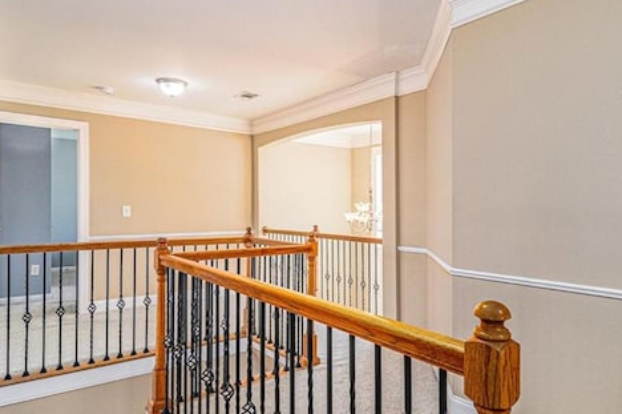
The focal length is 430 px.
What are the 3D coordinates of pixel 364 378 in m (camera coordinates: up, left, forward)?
(-1.15, -0.36, 2.81)

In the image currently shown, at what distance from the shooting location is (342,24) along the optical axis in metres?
2.79

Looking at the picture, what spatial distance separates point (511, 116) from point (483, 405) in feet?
5.58

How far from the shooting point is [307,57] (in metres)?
3.40

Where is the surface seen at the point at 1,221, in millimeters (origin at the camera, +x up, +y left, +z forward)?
(-194, 3840, 5532)

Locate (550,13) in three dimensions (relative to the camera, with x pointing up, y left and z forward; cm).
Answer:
(90, -112, 200)

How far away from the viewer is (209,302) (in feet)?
6.76

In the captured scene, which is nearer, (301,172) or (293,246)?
(293,246)

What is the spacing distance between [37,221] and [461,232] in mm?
5552

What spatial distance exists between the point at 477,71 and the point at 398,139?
148 centimetres

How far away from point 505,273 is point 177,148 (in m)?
4.15

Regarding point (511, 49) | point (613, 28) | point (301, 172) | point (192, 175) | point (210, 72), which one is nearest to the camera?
point (613, 28)

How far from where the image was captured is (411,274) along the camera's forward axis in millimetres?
3638

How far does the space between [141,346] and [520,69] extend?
3508 millimetres

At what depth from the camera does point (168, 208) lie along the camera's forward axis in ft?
16.8

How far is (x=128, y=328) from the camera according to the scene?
4.10m

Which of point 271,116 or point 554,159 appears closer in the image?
point 554,159

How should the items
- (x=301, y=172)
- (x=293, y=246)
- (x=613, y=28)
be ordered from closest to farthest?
(x=613, y=28) < (x=293, y=246) < (x=301, y=172)

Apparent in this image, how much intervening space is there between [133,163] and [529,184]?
419cm

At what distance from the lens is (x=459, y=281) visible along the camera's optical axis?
92.3 inches

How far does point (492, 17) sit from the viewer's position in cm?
224

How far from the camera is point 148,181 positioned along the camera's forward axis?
5010 mm

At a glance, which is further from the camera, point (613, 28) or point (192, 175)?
point (192, 175)
